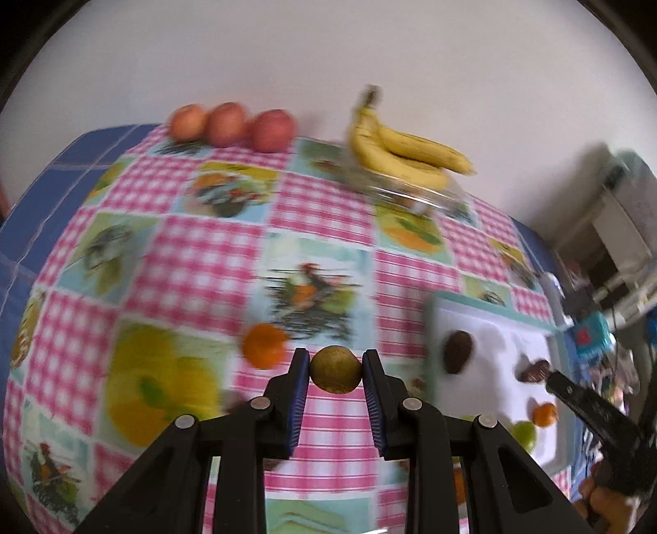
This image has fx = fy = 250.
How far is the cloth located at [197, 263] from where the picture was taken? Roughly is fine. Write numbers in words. twenty-two centimetres
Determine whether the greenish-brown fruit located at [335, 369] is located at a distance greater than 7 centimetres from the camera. yes
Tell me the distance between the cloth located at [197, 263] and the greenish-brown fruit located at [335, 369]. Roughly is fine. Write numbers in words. nineteen centimetres
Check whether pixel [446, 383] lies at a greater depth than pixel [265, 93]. no
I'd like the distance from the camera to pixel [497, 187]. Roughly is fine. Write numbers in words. forty-five centimetres
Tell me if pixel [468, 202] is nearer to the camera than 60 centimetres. yes
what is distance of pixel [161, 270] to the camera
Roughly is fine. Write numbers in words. twenty-one centimetres
